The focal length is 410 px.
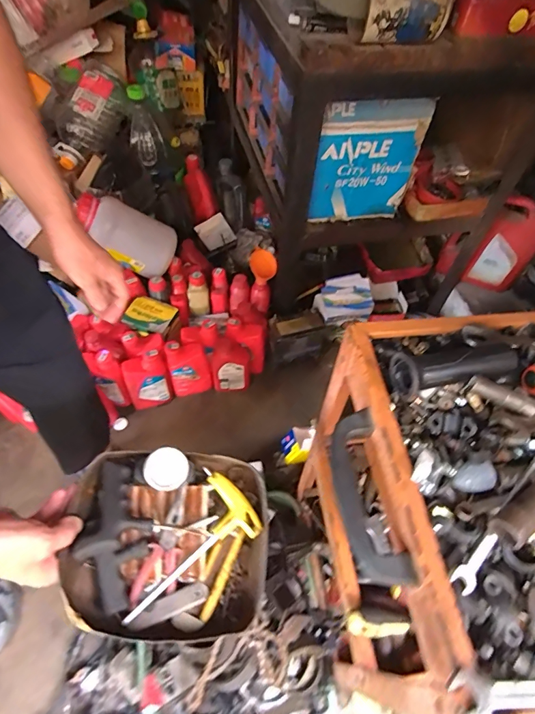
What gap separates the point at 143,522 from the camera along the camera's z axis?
0.46m

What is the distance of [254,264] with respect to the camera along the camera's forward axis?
1.23m

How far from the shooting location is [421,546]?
331mm

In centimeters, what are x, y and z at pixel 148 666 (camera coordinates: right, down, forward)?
(-22.4, 58.3, 76.9)

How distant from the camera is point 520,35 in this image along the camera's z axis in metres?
0.80

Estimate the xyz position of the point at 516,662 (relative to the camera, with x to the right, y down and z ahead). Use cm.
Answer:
(17.8, 21.8, 29.1)

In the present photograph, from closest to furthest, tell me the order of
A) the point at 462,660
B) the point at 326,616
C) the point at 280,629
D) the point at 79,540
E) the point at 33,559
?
1. the point at 462,660
2. the point at 33,559
3. the point at 79,540
4. the point at 280,629
5. the point at 326,616

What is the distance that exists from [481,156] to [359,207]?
343mm

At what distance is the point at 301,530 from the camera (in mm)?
898

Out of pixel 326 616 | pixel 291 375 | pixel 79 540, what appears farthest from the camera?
pixel 291 375

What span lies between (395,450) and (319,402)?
984mm

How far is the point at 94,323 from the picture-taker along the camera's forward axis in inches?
45.28

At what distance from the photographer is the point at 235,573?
49.2 cm

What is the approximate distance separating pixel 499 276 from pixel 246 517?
4.074 ft

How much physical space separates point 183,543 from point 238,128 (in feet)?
4.45

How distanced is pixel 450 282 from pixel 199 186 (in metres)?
0.97

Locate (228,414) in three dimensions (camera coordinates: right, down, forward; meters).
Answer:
(-0.127, 0.187, 1.323)

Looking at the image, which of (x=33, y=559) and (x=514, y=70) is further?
(x=514, y=70)

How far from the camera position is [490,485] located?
1.180ft

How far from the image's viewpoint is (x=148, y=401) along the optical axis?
1.21 meters

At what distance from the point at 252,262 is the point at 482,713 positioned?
3.648 feet

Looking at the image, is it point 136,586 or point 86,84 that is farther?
point 86,84
